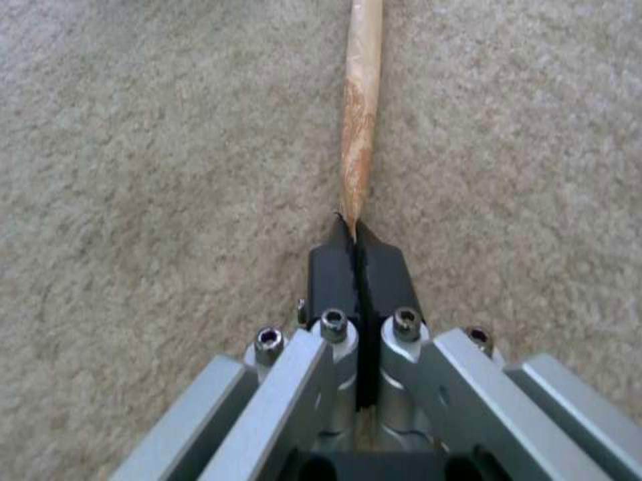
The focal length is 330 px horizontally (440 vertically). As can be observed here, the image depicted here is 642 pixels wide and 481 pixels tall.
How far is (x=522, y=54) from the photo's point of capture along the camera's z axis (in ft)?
0.523

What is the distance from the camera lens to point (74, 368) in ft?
0.376

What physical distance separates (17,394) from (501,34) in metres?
0.240

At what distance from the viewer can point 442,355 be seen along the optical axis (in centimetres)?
7.2

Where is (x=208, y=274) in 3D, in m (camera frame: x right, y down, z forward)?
(-0.043, 0.010, 0.125)

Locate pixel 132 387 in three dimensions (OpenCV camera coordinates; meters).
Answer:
(-0.063, 0.037, 0.109)

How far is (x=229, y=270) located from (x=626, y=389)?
13.0 centimetres

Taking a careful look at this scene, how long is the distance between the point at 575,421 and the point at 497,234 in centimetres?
6.7

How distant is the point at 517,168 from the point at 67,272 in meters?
0.186

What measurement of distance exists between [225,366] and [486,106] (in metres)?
0.140

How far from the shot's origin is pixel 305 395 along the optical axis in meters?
0.067

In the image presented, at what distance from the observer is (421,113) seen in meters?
0.149

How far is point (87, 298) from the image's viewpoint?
12.6cm

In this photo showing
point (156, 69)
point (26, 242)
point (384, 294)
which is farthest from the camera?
point (156, 69)

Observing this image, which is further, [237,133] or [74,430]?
[237,133]

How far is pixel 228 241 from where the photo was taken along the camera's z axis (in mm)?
130

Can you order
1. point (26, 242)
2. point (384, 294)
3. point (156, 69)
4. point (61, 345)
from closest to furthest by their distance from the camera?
point (384, 294), point (61, 345), point (26, 242), point (156, 69)

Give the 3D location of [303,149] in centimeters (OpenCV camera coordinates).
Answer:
(-0.8, -3.1, 14.8)

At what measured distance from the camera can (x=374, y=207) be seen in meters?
0.130

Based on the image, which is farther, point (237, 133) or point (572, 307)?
point (237, 133)

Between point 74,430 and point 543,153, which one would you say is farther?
point 543,153

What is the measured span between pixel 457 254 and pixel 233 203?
0.296 feet

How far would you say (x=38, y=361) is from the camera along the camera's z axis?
117 millimetres
